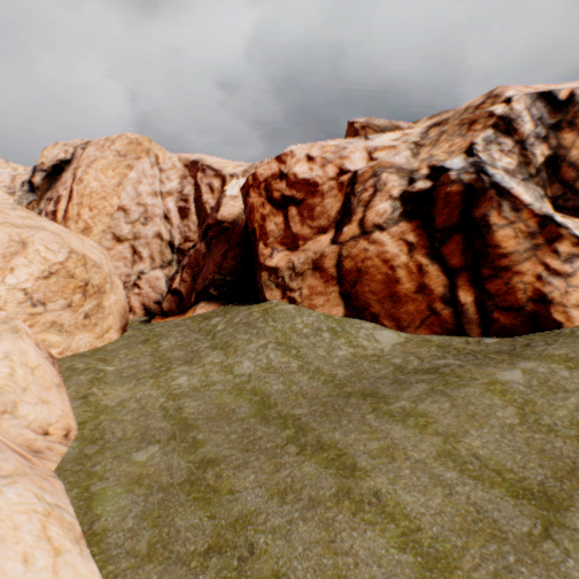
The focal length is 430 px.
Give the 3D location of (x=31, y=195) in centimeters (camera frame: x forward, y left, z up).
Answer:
(7319, 4527, 1658)

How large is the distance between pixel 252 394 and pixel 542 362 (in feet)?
35.5

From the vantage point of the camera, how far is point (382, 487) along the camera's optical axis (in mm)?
10442

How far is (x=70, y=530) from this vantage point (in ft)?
31.2

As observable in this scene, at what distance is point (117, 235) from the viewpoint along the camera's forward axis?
195ft

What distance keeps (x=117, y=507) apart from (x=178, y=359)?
11267mm

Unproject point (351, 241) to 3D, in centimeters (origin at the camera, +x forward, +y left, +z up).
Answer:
(2509, -357, 277)

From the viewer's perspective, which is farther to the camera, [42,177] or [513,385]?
[42,177]

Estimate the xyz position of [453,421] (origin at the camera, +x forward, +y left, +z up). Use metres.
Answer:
(13.13, -4.91, -3.97)

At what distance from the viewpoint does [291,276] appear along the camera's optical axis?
26.9 meters

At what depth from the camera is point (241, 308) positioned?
28.6m

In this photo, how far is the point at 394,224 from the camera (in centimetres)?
2402

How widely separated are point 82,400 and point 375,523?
13749 millimetres

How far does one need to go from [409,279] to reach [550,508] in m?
14.9

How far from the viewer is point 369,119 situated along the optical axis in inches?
1906

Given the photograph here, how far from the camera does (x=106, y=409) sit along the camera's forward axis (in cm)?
1710

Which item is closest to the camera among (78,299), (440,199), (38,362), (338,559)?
(338,559)

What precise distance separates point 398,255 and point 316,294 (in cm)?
521

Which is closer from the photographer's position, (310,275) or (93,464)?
(93,464)

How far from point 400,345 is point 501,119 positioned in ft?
44.1

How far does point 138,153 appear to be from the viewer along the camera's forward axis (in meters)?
64.0

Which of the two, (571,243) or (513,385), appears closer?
(513,385)

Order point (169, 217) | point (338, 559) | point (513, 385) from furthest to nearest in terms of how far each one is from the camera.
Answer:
point (169, 217), point (513, 385), point (338, 559)
